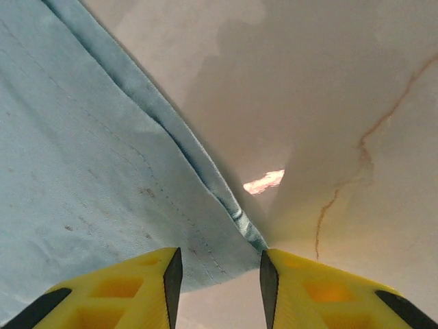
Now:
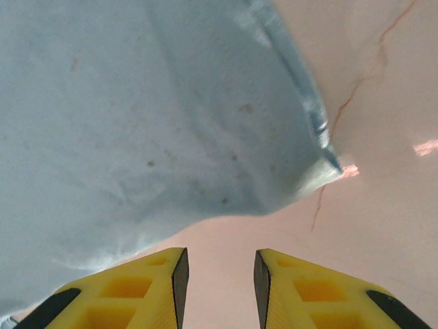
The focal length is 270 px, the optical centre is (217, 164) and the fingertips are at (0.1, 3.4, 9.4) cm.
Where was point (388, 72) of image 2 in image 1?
[377, 176]
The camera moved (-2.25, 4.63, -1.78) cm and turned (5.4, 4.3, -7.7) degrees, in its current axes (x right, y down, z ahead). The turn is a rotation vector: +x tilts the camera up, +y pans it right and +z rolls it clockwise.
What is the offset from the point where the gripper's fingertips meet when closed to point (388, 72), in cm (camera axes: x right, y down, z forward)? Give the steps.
In image 1: (377, 176)
Lens distortion: small
With the camera's turn undone = (377, 176) rotated by (-5.4, -4.3, 7.7) degrees = (348, 220)
Parallax in y = 220 - 72 = 148 px
Pixels from centre = 220 - 164 = 56 px
Depth = (focal length * move down - pixels from centre * move ahead) / parallax = (270 * 4.63 - 56 * (-1.78)) / 148 = (1250.1 - (-99.68)) / 148 = 1349.78 / 148 = 9.1 cm
Right of the camera = (x - centre x) * depth / focal length = (388 - 217) * 9.1 / 270 = 5.8 cm
Down from the camera = (y - centre y) * depth / focal length = (72 - 164) * 9.1 / 270 = -3.1 cm
From the fingertips = (right, down, depth) - fingertips = (5.8, -3.1, 9.1) - (0.1, 3.4, 9.4) = (5.7, -6.5, -0.3) cm
Between the fingers? no
